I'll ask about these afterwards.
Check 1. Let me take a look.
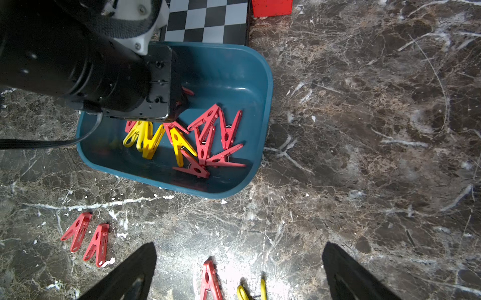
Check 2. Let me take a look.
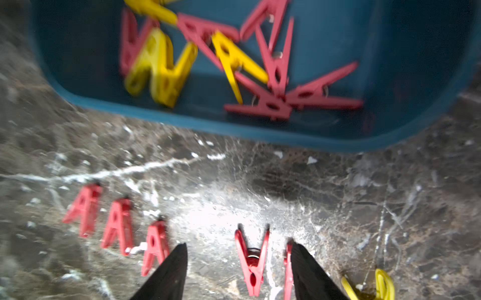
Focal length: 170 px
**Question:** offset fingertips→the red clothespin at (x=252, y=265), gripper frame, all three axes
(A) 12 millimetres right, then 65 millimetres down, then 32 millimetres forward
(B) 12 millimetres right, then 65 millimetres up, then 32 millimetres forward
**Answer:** A

